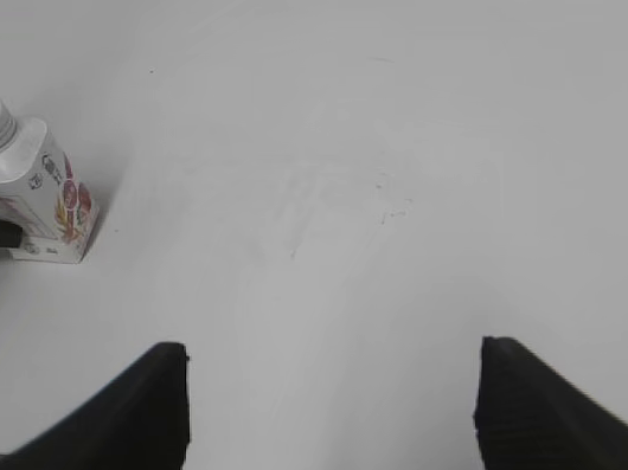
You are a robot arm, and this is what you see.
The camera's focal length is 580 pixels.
Need the left-right offset of the bottle near x=43, y=197 wrt the fingertips. Use centimetres.
18.7 centimetres left.
10 centimetres forward along the gripper axis — would that still leave it short of the bottle near x=43, y=197?
Yes.
